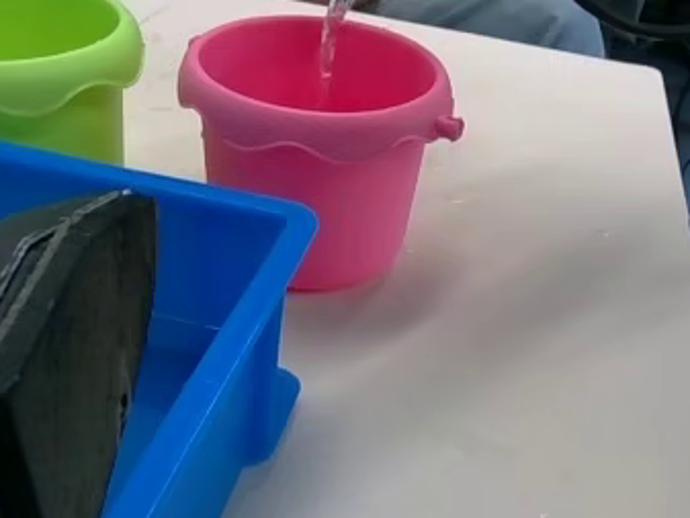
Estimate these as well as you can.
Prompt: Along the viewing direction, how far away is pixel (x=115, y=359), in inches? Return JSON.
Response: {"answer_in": 3}

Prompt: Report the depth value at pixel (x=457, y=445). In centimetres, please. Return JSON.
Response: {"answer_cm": 29}

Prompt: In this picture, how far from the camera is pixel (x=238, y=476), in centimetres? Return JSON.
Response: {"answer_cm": 27}

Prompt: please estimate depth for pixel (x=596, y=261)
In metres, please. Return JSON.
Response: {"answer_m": 0.39}

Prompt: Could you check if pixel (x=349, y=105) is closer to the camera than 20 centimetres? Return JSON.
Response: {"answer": false}

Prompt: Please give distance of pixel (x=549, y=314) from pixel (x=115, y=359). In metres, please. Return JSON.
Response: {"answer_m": 0.30}

